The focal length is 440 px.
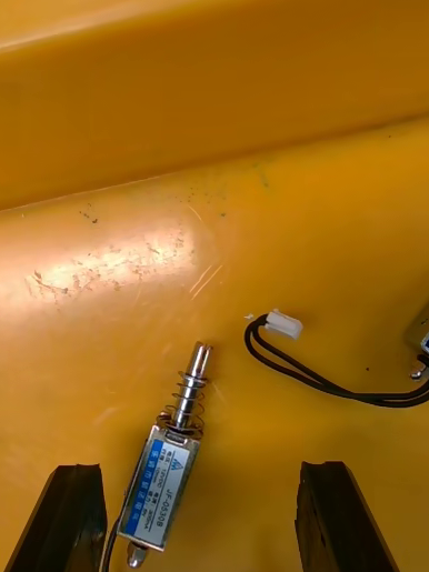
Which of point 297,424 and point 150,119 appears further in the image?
point 297,424

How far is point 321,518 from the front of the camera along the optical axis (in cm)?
8.5

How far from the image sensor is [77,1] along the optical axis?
0.063 metres

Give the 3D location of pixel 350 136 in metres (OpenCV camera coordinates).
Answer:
(0.040, -0.044, 0.127)

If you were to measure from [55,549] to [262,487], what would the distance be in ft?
0.216

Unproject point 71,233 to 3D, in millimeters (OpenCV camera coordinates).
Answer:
(-43, -16, 130)

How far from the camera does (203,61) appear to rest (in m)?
0.077

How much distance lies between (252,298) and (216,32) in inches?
2.93

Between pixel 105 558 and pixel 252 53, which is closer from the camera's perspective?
pixel 252 53

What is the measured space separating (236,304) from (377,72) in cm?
6.9

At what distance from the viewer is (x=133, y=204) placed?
130 millimetres

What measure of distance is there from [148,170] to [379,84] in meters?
0.063

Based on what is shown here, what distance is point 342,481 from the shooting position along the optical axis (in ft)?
0.305

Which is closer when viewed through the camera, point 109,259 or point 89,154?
point 89,154

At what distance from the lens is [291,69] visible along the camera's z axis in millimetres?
85

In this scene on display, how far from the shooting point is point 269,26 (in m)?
0.070

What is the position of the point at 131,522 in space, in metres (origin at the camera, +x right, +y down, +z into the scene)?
(-0.022, 0.061, 0.114)

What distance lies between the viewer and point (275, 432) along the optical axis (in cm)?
12.7

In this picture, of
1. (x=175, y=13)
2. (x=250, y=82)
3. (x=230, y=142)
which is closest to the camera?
(x=175, y=13)

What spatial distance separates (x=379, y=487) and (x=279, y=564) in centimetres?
3.6

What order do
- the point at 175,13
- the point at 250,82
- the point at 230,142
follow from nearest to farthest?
the point at 175,13 < the point at 250,82 < the point at 230,142

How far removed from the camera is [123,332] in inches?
5.09

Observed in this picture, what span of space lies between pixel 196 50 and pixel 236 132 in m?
0.039
